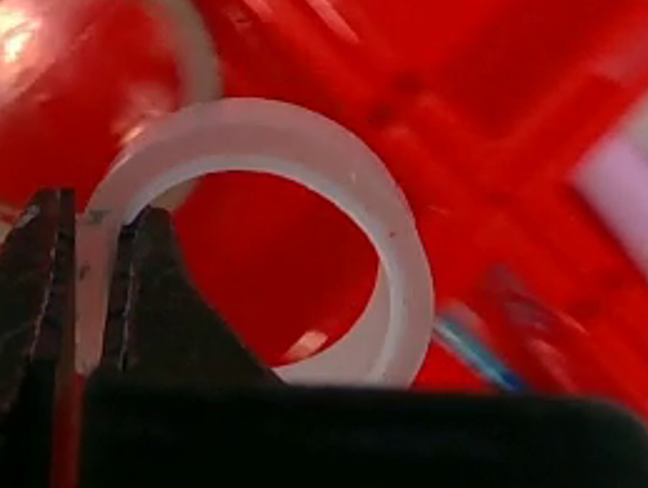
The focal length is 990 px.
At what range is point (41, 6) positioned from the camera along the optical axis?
0.899 feet

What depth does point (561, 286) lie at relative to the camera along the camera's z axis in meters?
0.254

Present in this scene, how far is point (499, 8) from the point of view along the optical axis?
31.9 cm

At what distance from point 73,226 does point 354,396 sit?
0.323ft

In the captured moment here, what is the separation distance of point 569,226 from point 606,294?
1.9 cm

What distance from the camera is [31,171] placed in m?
0.280

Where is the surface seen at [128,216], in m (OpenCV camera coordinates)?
(-0.027, -0.004, 0.134)

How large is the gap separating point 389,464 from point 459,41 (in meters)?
0.294

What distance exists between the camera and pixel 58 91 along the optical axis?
0.280 meters

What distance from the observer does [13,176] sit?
0.278 metres

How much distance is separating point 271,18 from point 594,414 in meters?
0.199

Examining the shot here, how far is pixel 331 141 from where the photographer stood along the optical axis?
149 mm

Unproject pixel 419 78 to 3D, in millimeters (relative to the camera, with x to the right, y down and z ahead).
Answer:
(22, -39, 238)

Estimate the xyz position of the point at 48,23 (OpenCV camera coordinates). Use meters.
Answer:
(-0.080, -0.064, 0.276)

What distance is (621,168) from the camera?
12.79 inches

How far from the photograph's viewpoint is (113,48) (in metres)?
0.283

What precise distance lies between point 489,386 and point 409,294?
189 mm

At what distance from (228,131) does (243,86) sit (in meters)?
0.129
